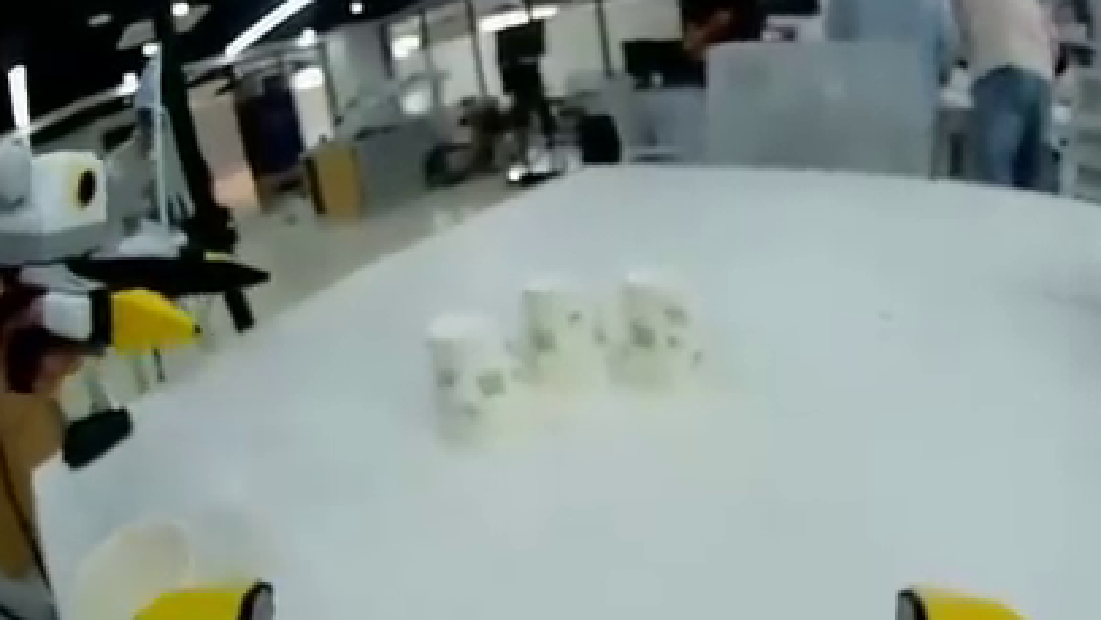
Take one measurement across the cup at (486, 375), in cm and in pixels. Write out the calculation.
Physical size ≈ 5.5 cm
Edges: (434, 381), (518, 373)
Apparent size = √((518 - 434)² + (381 - 373)²) = 84 px
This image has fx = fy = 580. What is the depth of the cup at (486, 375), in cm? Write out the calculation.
Depth = focal length · physical size / apparent size = 580 · 5.5 / 84 = 38.0 cm
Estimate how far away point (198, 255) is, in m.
0.330
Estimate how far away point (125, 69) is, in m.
4.236
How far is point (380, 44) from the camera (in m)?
5.269
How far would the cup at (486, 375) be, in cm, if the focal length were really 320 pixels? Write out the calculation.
Depth = focal length · physical size / apparent size = 320 · 5.5 / 84 = 21.0 cm
